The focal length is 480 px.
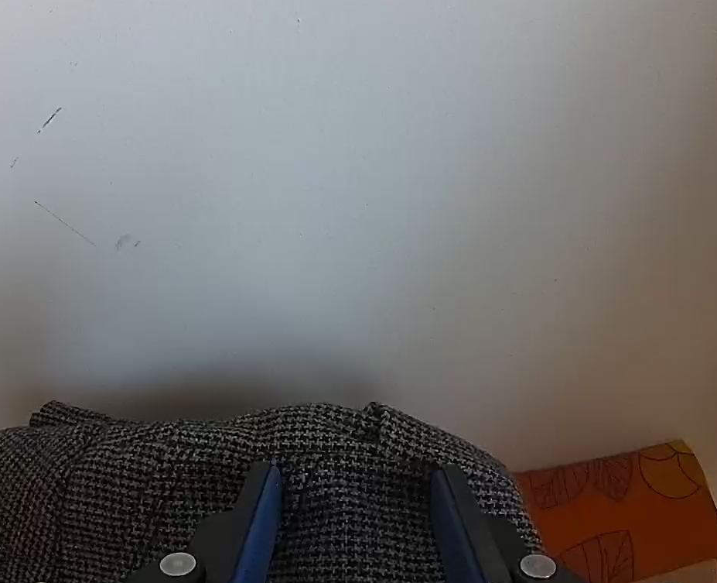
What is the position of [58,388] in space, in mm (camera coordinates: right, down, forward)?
(-128, 38, 171)

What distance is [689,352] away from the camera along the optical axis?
16.5 cm

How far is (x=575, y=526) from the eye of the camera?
22.6cm

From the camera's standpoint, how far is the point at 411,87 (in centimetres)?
11.1

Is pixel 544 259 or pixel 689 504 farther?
pixel 689 504

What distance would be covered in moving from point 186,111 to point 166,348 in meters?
0.085

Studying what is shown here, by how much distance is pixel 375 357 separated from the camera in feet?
0.536

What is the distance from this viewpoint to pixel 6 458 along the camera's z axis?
5.19 inches

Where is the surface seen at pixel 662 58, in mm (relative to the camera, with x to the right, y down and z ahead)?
(83, -67, 100)

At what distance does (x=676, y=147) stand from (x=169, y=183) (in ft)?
0.484

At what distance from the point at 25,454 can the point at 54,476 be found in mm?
18

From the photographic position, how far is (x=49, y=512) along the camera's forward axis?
0.401 ft

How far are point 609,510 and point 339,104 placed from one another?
255mm

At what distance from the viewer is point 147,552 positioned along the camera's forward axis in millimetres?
116

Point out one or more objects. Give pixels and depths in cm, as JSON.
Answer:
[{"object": "orange patterned cloth", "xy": [638, 511], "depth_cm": 22.3}, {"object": "white wall", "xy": [344, 124], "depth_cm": 11.6}]

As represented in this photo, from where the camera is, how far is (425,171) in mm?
124

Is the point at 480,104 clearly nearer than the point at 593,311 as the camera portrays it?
Yes

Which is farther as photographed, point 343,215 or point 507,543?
point 343,215
